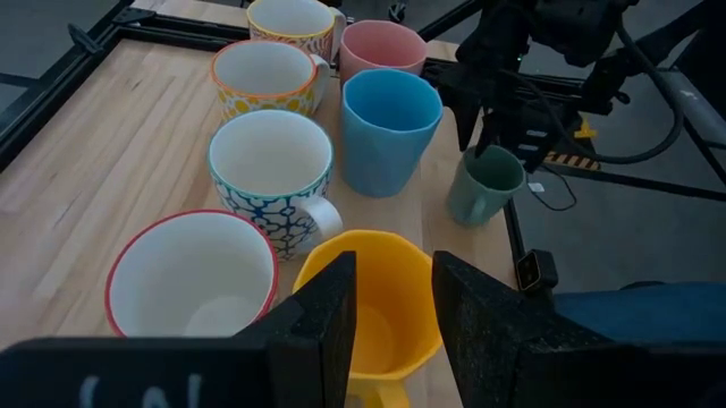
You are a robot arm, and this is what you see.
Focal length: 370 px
To point right at the patterned mug at pixel (270, 146), I need to shift 3.1 inches left and 0.2 inches up.
The depth of the patterned mug at pixel (270, 146) is 10.5 inches.
